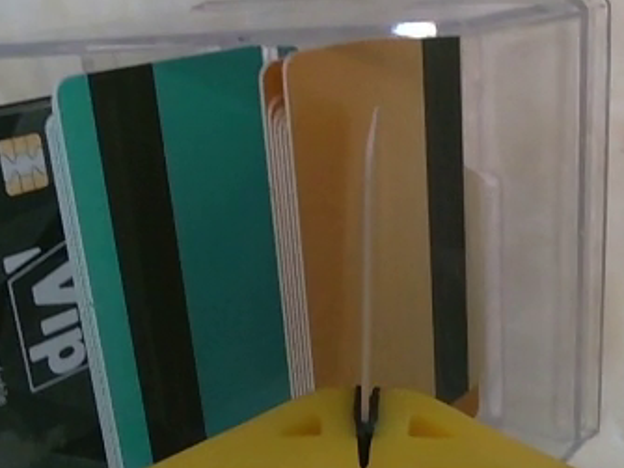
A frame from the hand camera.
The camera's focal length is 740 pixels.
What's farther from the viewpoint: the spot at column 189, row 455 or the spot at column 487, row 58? the spot at column 487, row 58
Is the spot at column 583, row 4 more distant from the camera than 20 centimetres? no
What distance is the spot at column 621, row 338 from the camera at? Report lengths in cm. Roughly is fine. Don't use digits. sixteen centimetres
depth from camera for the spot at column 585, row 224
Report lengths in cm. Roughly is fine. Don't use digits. sixteen centimetres
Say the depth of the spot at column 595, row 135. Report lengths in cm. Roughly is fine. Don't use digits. fifteen centimetres
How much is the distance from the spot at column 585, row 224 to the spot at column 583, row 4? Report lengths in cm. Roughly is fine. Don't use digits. five centimetres
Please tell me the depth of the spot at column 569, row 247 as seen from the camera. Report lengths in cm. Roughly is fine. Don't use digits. sixteen centimetres
